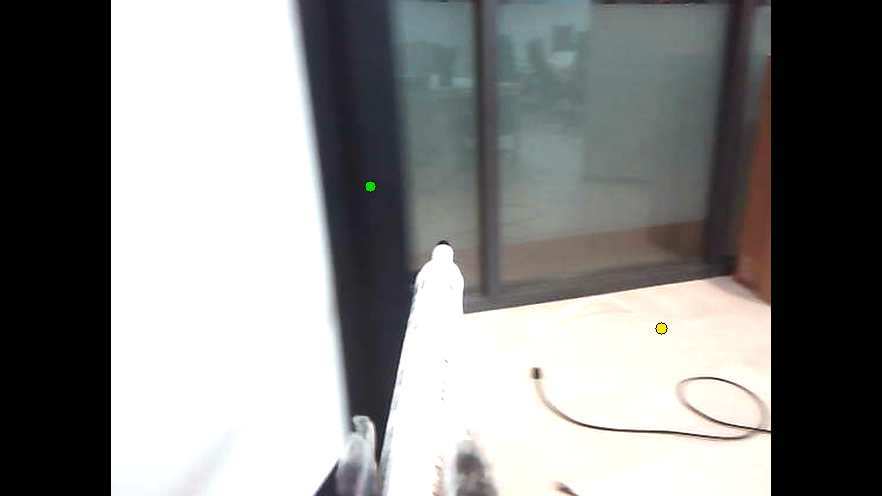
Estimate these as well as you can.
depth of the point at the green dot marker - 0.21 meters
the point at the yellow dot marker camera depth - 1.99 meters
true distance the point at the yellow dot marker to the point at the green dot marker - 2.00 meters
